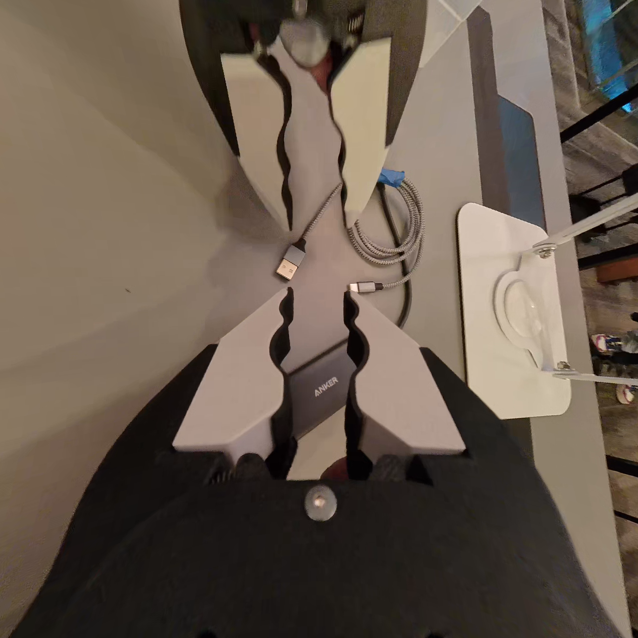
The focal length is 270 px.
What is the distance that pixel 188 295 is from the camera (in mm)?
174

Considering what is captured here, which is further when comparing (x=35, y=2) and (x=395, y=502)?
(x=35, y=2)

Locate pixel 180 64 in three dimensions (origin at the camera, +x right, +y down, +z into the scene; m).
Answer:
(-0.100, -0.183, 0.193)

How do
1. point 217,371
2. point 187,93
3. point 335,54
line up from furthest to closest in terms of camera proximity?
point 187,93 → point 335,54 → point 217,371

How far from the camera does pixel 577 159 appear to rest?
2.125 meters

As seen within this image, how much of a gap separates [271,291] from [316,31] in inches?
5.38

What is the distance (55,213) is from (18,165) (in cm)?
3.1

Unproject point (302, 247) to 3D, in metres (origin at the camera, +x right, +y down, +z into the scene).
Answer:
(-0.012, -0.055, 0.205)

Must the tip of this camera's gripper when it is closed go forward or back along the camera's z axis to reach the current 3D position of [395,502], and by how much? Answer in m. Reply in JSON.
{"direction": "back", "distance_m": 0.103}

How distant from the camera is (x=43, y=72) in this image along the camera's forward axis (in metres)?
0.160

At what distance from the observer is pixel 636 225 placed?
92.94 inches

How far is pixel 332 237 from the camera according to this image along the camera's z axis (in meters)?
0.223

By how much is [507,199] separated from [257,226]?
0.314m

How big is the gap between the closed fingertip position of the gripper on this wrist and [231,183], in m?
0.115

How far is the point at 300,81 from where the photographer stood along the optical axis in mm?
233

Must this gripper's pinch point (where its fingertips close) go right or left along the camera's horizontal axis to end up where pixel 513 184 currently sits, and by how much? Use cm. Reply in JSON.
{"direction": "right", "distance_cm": 24.5}

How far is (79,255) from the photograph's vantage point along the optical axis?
0.154m

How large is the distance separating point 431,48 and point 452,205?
0.159 meters

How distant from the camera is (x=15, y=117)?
5.96 inches

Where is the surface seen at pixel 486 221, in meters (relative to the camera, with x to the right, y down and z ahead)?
(0.187, -0.109, 0.299)

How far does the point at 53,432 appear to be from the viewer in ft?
0.457

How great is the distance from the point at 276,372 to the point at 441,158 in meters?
0.318

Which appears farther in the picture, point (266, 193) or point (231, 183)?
point (231, 183)

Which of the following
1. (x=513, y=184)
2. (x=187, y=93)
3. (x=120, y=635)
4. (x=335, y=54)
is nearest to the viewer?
(x=120, y=635)

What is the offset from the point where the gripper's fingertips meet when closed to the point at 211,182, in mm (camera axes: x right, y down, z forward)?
(-77, -82, 37)

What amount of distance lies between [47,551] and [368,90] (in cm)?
27.0

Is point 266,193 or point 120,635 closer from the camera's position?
point 120,635
